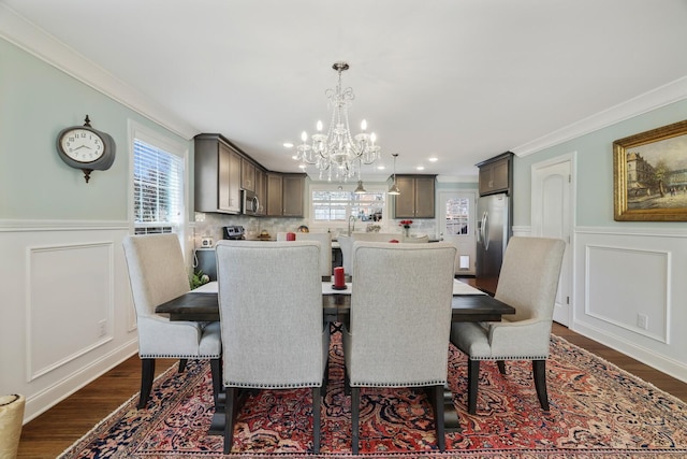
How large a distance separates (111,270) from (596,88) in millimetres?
4135

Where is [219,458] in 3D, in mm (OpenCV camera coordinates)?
(-620, 1143, 1520)

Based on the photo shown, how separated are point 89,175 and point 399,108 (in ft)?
8.42

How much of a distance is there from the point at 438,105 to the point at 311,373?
2469 millimetres

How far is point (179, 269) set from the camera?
7.21 feet

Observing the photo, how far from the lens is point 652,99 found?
2527mm

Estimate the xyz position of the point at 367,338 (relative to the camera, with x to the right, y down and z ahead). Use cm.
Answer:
(12, 53, 150)

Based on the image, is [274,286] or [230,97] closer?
[274,286]

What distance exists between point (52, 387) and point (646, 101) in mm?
4940

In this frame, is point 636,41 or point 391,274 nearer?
point 391,274

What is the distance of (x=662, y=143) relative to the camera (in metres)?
2.49

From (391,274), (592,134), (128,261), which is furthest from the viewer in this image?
(592,134)

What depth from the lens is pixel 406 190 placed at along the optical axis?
21.2 feet

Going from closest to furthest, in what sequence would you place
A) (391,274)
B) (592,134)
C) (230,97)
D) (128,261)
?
(391,274)
(128,261)
(230,97)
(592,134)

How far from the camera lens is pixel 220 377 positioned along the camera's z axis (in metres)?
1.81

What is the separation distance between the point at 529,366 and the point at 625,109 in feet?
8.00

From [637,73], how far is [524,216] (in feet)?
7.66

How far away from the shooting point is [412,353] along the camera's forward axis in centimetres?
151

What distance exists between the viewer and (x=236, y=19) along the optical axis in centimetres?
162

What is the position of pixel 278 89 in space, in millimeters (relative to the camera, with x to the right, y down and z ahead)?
(-524, -1127, 2455)

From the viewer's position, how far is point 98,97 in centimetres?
231

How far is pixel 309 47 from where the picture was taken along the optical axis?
1.87 meters

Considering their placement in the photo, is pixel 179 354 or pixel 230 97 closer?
pixel 179 354
